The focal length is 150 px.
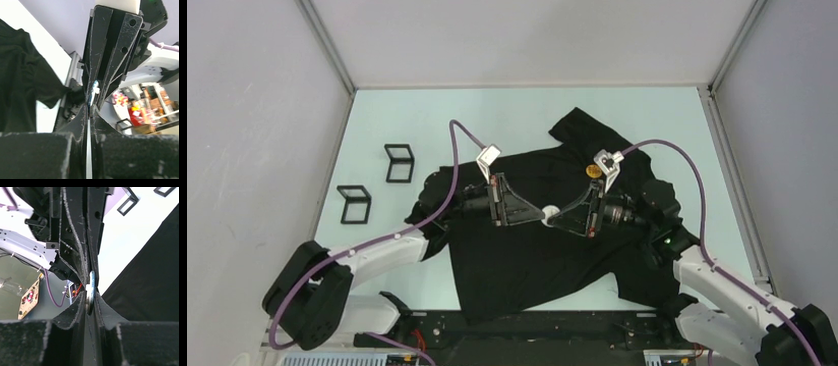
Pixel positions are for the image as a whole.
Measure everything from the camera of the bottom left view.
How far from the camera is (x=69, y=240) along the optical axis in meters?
0.186

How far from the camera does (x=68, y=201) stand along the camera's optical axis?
0.523ft

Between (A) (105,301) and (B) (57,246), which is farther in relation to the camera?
(A) (105,301)

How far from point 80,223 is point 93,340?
1.108ft

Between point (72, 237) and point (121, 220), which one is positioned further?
point (121, 220)

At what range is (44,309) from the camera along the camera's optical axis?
27.63 inches

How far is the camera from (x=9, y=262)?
1083 millimetres

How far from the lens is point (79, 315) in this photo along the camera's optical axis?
0.086 m

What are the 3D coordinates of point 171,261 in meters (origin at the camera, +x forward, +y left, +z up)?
(0.344, -0.196, 0.036)

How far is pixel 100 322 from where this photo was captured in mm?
71

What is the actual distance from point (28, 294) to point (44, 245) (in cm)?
54.8

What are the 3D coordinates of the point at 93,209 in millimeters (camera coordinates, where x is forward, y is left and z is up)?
(167, -5, 76)

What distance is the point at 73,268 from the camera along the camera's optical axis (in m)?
0.179

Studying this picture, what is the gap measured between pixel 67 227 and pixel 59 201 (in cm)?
3.2

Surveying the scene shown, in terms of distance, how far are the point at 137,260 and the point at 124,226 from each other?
19.2 centimetres

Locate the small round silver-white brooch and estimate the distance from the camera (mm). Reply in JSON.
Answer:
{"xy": [90, 289], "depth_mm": 130}

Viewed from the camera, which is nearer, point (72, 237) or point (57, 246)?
point (72, 237)

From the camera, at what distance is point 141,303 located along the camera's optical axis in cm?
35.1
